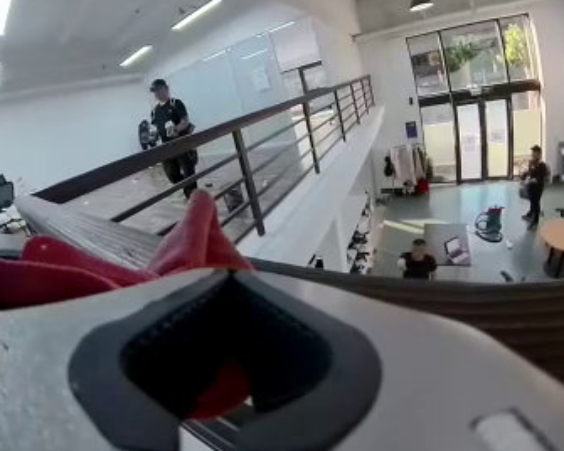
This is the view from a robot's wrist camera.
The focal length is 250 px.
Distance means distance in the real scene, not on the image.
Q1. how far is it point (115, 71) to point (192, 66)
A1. Around 2.14 m.

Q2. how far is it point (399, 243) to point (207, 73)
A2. Around 5.46 m.

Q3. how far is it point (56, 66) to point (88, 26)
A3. Around 1.30 m.

